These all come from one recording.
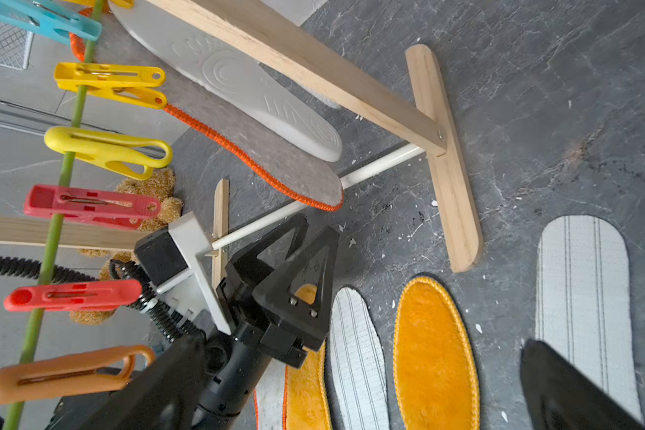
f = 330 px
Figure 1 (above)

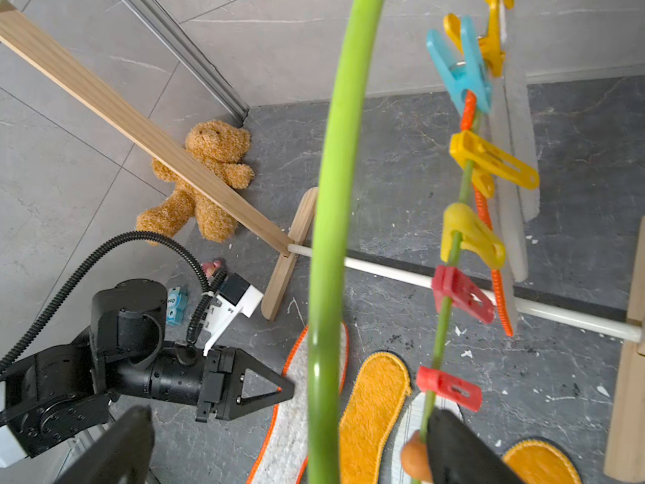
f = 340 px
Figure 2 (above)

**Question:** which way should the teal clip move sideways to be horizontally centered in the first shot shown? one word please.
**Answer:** Right

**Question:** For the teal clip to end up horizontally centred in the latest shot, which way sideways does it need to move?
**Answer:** Left

